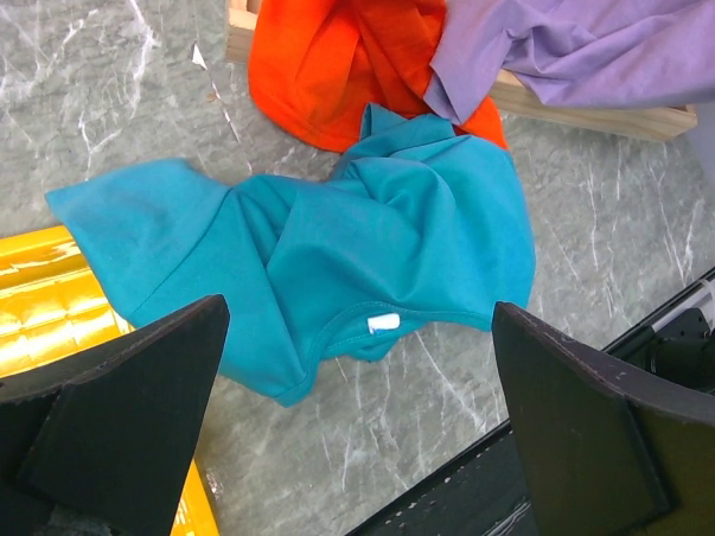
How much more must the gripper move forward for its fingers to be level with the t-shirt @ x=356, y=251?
13 cm ahead.

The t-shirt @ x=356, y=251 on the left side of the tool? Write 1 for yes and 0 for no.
1

